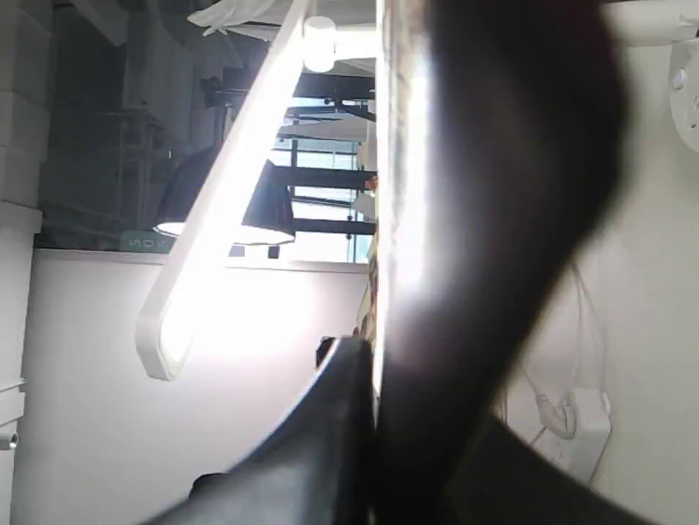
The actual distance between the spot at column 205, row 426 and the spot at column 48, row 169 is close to six feet.
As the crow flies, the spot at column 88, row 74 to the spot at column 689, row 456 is fifteen feet.
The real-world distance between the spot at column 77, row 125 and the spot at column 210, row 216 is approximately fifteen feet.
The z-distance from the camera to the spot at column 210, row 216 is one foot.
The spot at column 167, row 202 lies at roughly eleven feet from the camera.
